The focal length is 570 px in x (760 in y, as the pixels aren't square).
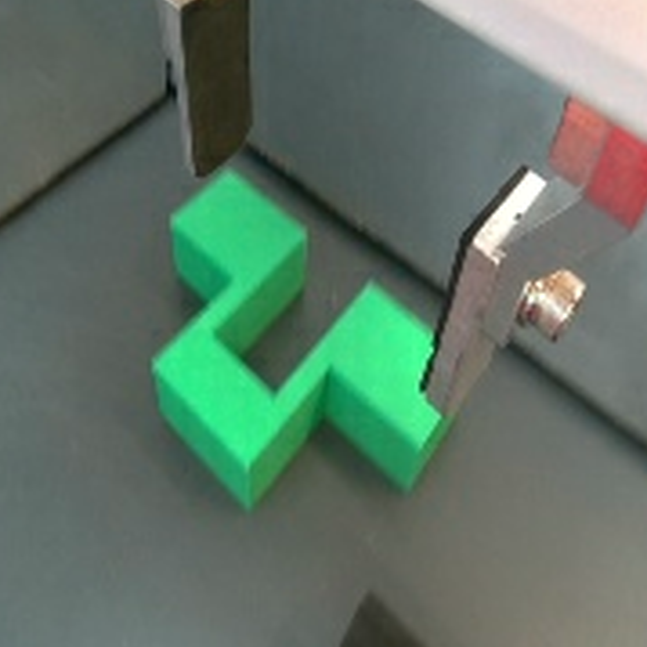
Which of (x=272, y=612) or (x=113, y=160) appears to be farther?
(x=113, y=160)

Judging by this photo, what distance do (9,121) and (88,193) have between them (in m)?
0.054

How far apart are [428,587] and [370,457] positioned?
5.3 cm

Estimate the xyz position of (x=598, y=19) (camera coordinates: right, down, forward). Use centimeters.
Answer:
(3.0, -2.5, 6.4)

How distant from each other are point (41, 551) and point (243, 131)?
166 mm

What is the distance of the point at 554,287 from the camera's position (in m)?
0.115

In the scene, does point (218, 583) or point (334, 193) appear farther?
point (334, 193)

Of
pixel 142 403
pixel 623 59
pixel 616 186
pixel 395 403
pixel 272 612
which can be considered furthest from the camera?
pixel 142 403

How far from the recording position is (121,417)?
0.273 m

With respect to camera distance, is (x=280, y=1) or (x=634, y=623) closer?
(x=634, y=623)

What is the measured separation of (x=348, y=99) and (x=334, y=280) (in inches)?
3.43

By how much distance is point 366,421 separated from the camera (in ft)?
0.860

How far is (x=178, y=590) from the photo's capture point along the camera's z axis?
23.3 centimetres

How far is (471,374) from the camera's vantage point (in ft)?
0.442

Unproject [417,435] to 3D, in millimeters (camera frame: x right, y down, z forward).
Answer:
(40, 36, 246)

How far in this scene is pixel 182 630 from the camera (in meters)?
0.225

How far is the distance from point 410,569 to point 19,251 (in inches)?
10.14

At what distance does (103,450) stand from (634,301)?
10.43 inches

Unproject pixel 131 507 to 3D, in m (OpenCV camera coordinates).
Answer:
(-0.087, 0.063, 0.250)

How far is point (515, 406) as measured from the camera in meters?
0.297

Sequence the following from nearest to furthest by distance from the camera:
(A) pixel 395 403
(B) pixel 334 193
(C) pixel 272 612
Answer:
1. (C) pixel 272 612
2. (A) pixel 395 403
3. (B) pixel 334 193

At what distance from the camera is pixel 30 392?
0.906ft

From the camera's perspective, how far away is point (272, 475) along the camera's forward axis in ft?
0.849
